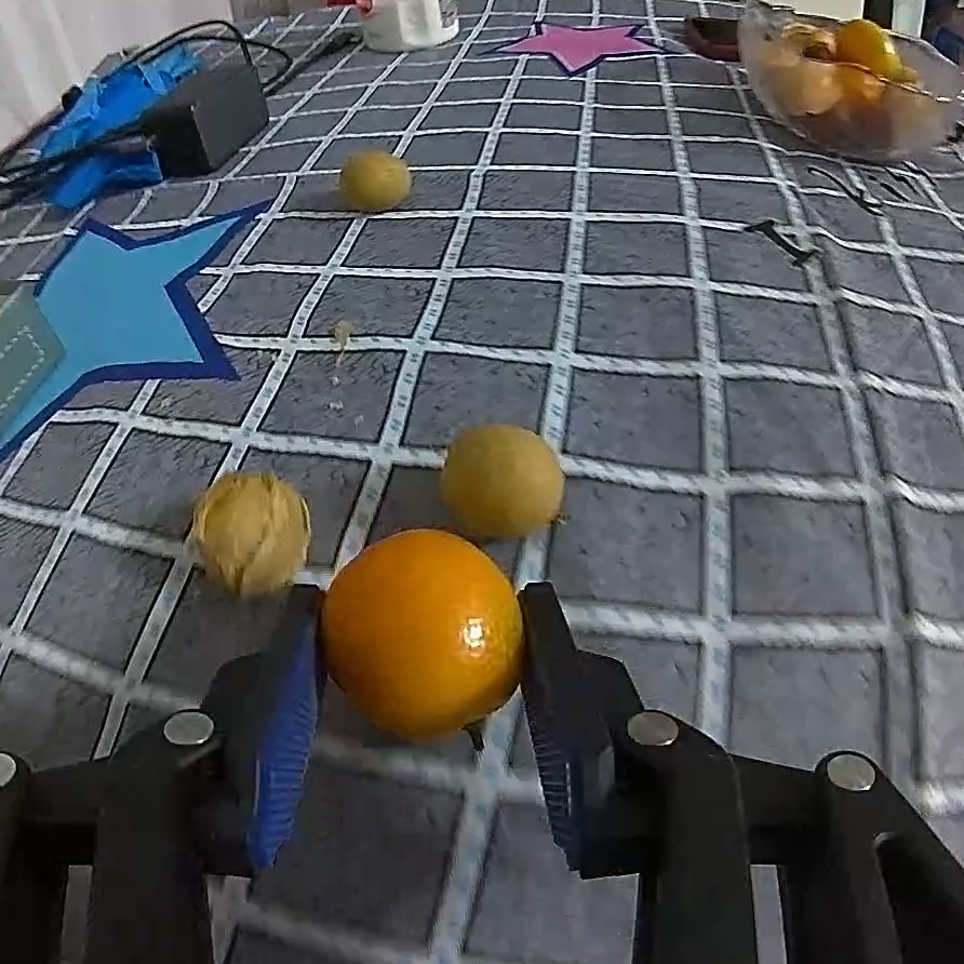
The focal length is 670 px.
Could the gripper sweep through the whole left half of the photo and hit the part of the grey checked cloth near (x=832, y=469)?
no
Moving the grey checked cloth near (x=832, y=469) which way, left or right, would make it less off-centre in the picture?
left
